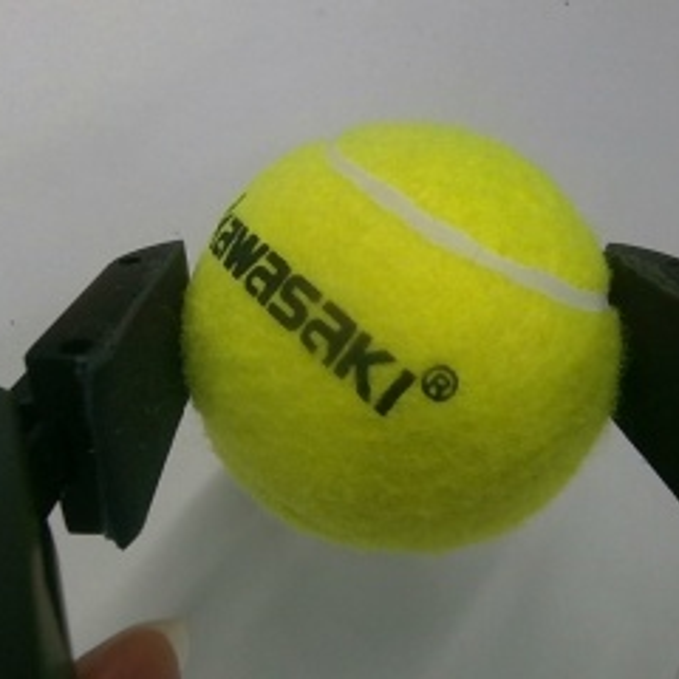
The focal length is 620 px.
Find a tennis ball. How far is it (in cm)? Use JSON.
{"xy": [400, 326], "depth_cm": 8.2}
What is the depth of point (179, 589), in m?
0.143
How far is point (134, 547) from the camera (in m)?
0.145
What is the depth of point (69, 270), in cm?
17.2
